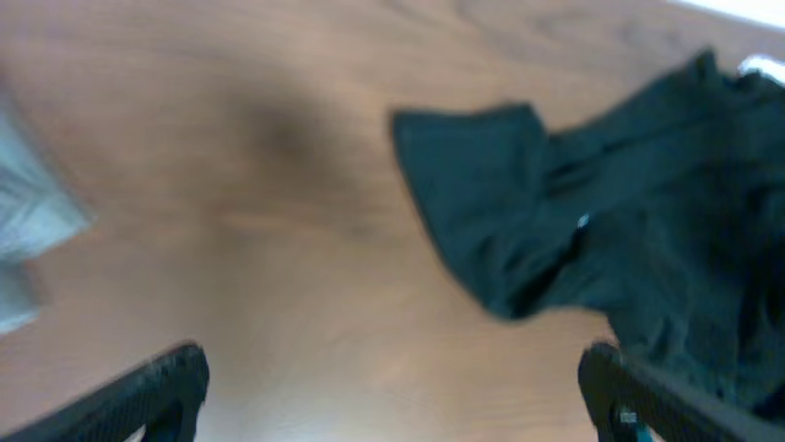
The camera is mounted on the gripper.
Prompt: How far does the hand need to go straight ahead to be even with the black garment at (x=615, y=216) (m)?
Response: 0.294m

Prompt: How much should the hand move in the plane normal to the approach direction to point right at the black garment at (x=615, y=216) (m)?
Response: 0.223m to the right and 0.100m down

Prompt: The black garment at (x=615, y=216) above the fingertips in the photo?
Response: yes

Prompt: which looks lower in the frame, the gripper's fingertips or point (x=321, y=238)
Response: the gripper's fingertips

